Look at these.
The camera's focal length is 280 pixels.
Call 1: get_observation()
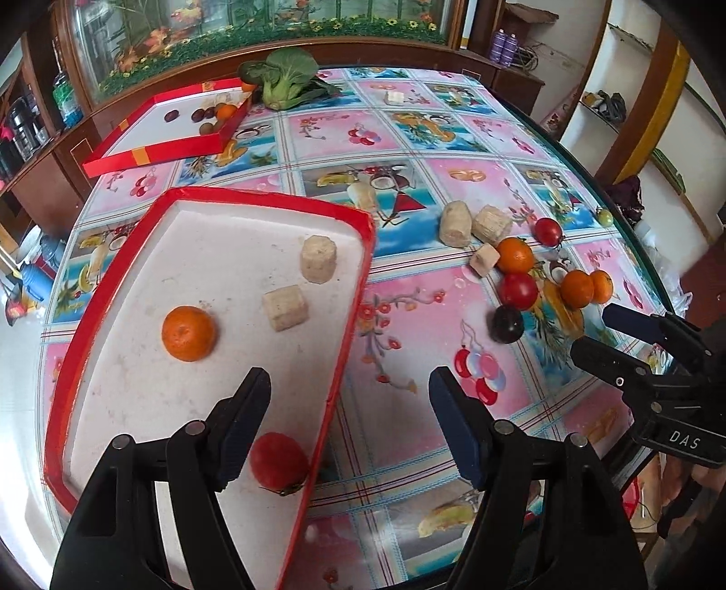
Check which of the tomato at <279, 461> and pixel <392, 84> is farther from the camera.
Pixel <392, 84> is deeper.
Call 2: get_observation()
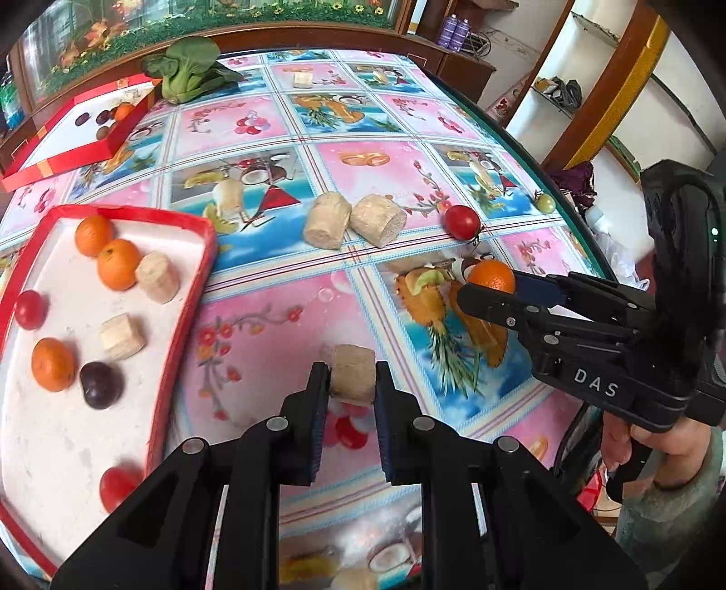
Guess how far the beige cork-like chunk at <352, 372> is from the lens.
Around 109 mm.
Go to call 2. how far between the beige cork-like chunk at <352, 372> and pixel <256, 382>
Looks like 69 mm.
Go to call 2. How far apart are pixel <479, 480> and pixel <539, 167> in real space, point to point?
Around 470 mm, point to point.
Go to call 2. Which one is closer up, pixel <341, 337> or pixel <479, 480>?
Looks like pixel <479, 480>.
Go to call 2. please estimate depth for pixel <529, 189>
Depth: 311 mm.
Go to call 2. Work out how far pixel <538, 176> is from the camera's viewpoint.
Pixel <538, 176> sits about 341 mm away.
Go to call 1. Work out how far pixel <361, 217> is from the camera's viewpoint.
The camera is 204 mm from pixel <361, 217>.
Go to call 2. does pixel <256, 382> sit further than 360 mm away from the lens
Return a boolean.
false
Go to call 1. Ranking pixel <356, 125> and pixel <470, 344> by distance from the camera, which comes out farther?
It's pixel <356, 125>.
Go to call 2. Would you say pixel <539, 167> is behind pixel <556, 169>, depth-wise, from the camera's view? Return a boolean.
false
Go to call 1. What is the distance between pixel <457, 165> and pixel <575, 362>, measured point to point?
My estimate is 262 mm.
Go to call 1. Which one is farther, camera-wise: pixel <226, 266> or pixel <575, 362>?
Pixel <226, 266>.
